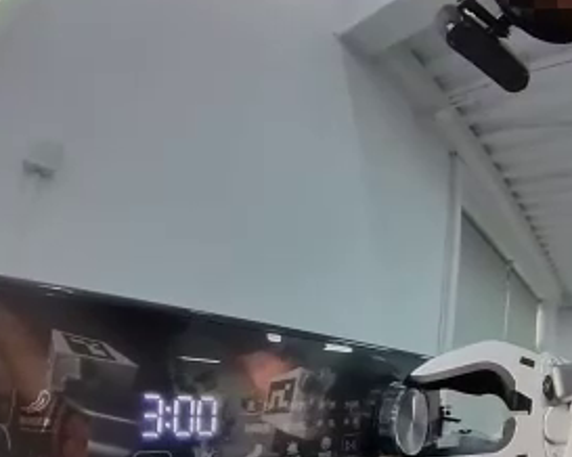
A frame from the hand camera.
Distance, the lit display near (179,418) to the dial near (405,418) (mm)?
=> 169
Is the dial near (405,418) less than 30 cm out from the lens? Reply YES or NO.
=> YES
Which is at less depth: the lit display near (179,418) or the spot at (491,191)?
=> lit display near (179,418)
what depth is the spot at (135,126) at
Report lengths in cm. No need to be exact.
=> 98
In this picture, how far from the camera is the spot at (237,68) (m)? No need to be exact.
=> 1.24
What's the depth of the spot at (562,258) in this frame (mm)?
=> 3229
